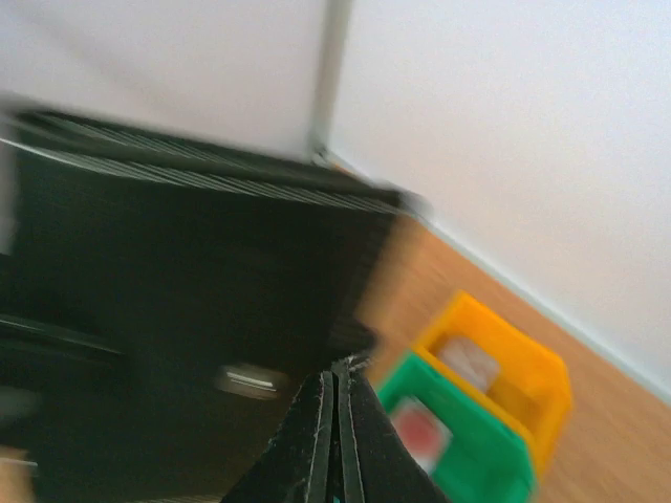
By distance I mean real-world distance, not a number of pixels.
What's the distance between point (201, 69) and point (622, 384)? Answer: 71 centimeters
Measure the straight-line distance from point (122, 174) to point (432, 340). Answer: 43 centimeters
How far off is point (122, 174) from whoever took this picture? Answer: 7 centimeters
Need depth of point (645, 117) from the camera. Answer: 45 centimeters
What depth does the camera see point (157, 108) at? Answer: 54 centimeters
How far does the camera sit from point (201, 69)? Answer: 56 centimeters
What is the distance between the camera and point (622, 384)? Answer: 54 centimeters
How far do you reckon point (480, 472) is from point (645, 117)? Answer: 43 centimeters
